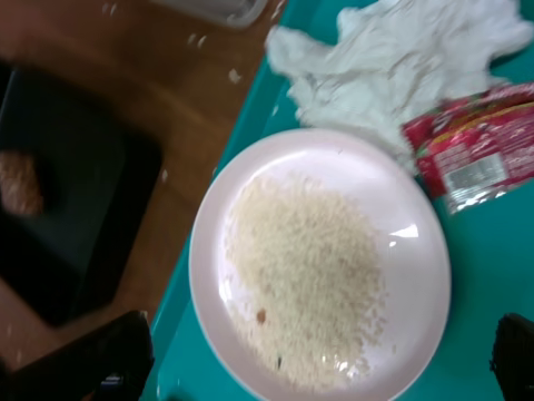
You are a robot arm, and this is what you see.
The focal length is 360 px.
For the fingertips to meet the red wrapper, what sideways, vertical and forward/back shift is required, in m? Roughly is fine. Digits only. Positive means right and down and forward.
0.10, -0.02, 0.12
